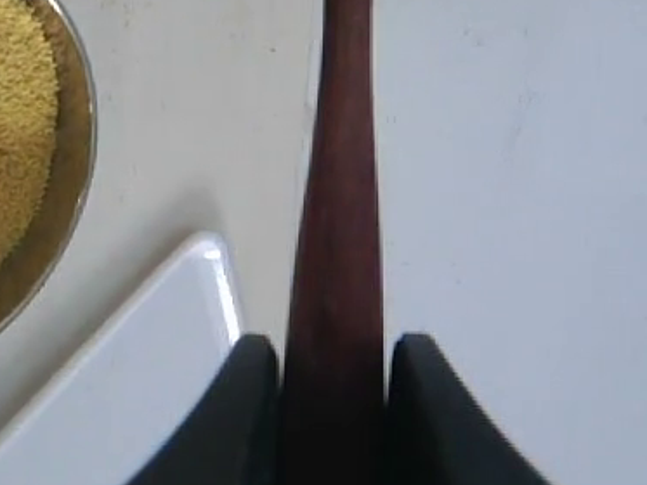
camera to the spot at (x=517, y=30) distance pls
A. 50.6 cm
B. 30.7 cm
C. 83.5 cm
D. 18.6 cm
A
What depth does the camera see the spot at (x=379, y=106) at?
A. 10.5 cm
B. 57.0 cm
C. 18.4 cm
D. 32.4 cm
B
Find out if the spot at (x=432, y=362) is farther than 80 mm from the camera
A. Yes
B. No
A
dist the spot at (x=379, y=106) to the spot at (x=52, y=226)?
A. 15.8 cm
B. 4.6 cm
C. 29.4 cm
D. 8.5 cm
C
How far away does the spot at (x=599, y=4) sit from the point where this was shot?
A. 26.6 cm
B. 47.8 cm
B
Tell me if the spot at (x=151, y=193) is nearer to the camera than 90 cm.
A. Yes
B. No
A
